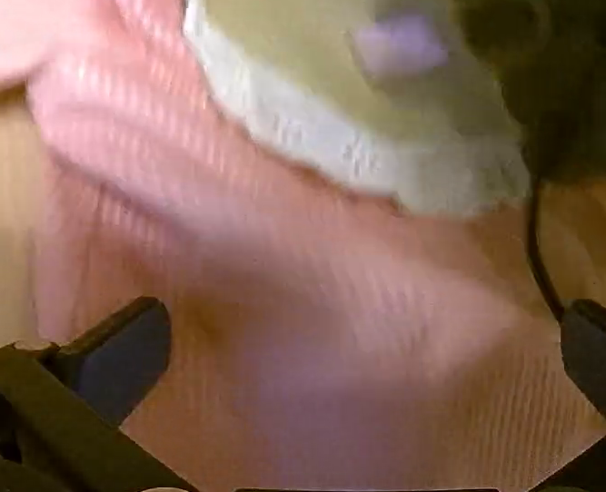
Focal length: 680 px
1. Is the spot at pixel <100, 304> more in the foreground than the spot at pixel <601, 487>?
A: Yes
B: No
B
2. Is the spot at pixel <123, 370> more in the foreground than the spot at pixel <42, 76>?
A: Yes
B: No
A
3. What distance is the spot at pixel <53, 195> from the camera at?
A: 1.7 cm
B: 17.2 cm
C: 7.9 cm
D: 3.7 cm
B
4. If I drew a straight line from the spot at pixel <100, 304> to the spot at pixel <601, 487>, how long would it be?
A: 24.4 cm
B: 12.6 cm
B
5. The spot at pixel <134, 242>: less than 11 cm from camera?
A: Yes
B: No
B
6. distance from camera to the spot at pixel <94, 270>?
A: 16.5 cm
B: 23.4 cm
A
